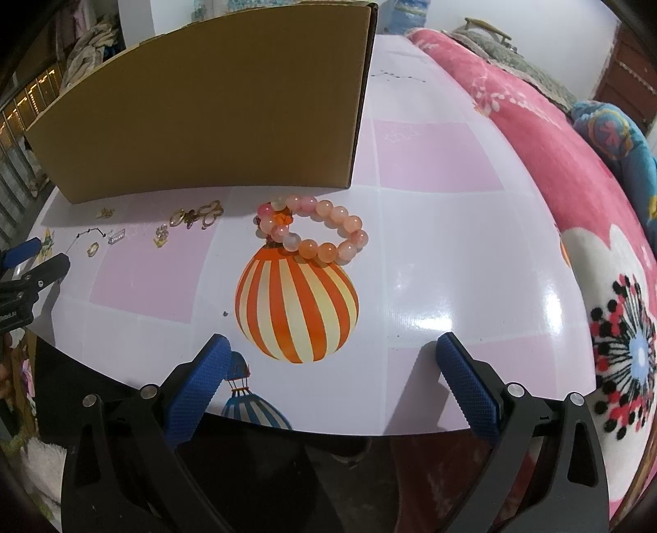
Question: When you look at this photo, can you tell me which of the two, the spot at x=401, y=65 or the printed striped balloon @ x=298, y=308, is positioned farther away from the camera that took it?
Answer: the spot at x=401, y=65

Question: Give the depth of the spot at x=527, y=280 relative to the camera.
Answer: about 118 mm

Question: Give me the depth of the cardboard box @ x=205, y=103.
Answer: about 92 mm

